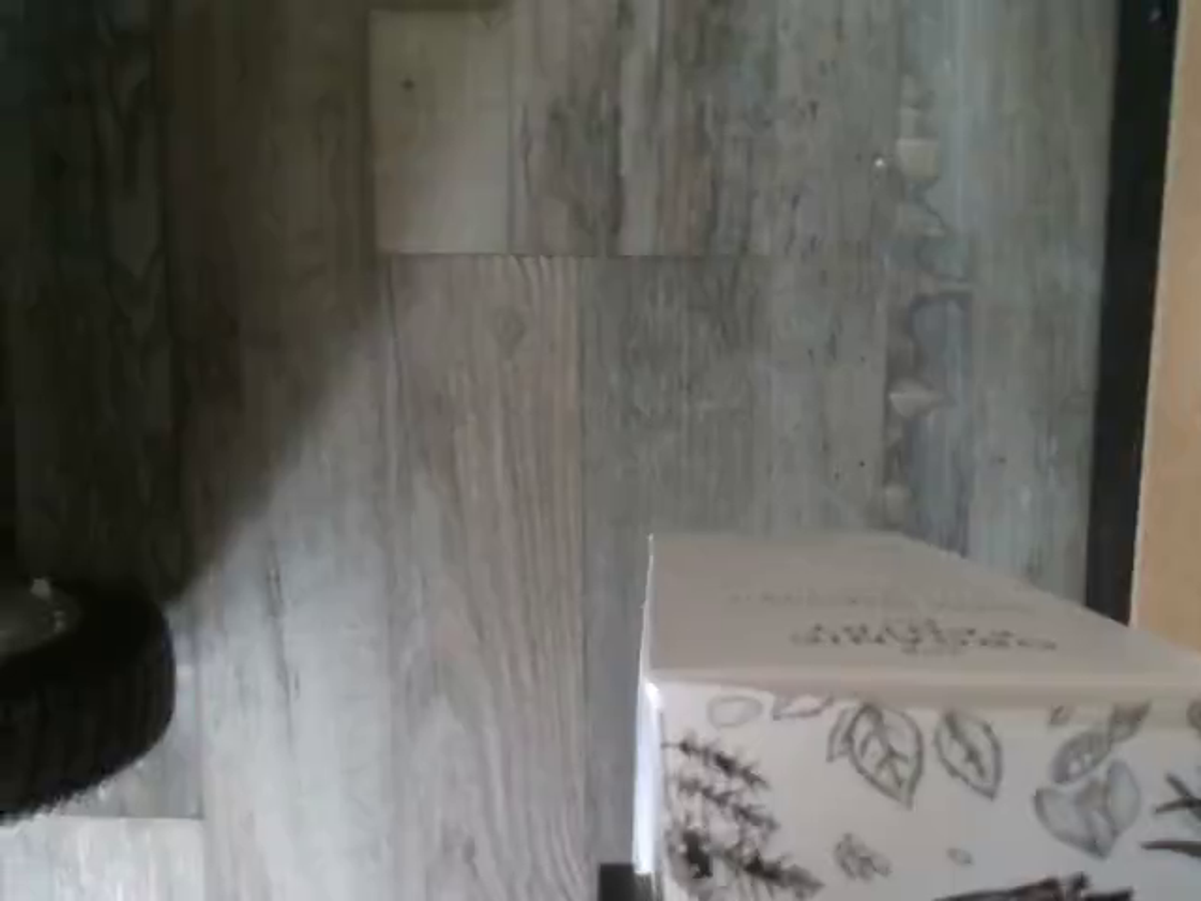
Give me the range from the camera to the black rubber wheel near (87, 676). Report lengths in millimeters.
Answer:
426 millimetres from the camera.
